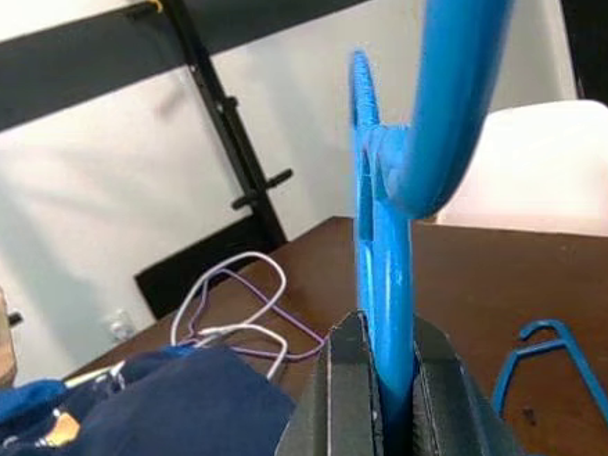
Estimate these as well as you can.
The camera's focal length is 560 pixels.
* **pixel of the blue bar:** 385,291
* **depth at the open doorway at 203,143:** Open doorway not visible.
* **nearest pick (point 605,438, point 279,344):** Point 605,438.
